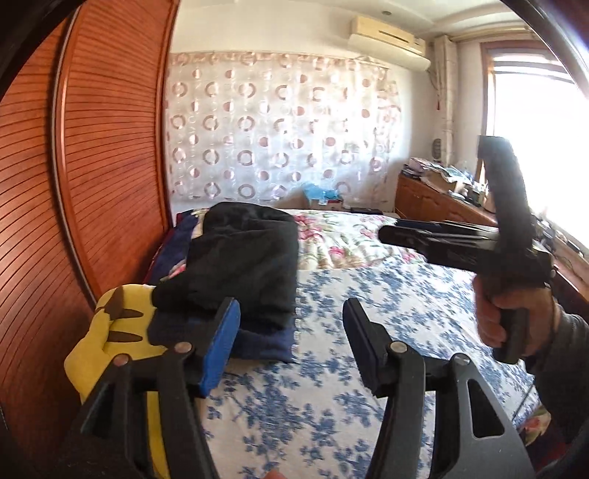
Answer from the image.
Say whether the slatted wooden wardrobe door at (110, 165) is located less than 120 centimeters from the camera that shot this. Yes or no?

Yes

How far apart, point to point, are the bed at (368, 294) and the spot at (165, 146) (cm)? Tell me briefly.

Close to 118 centimeters.

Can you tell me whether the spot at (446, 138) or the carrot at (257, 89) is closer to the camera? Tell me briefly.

I can't spot any carrot.

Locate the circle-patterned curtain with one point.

(279, 129)

